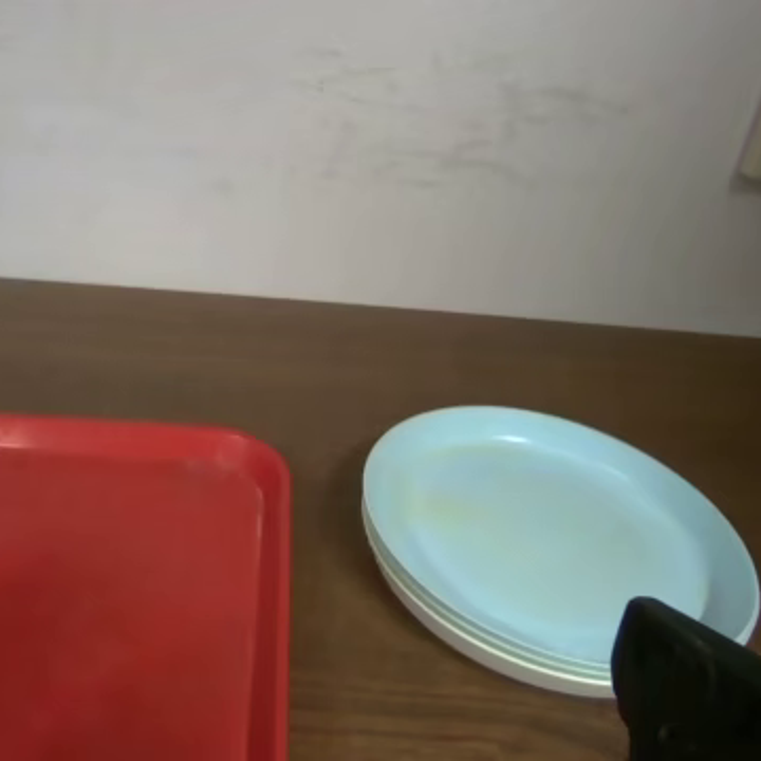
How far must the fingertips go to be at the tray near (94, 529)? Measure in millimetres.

My estimate: 273 millimeters.

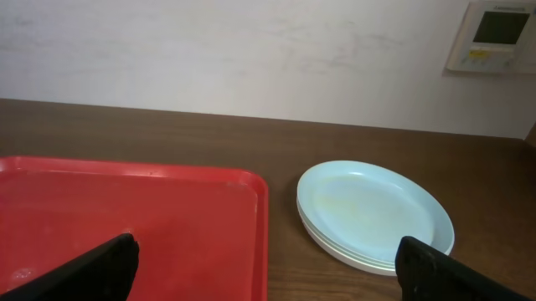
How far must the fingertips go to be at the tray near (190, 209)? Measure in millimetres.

My estimate: 273 millimeters.

